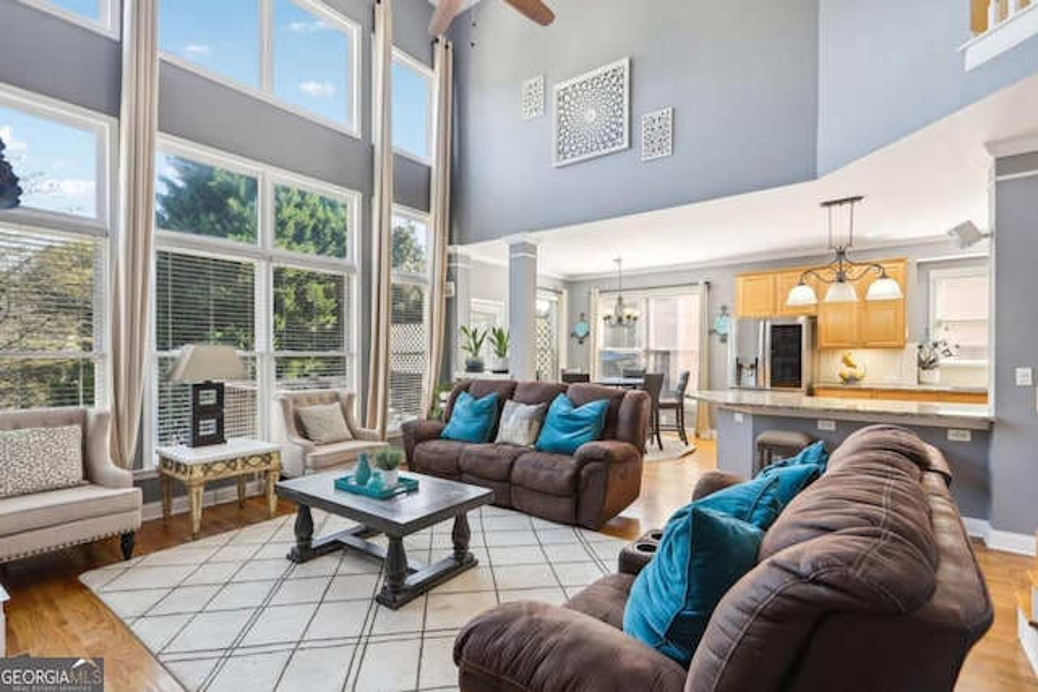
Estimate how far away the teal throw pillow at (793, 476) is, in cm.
167.2
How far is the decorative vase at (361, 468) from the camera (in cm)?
300.8
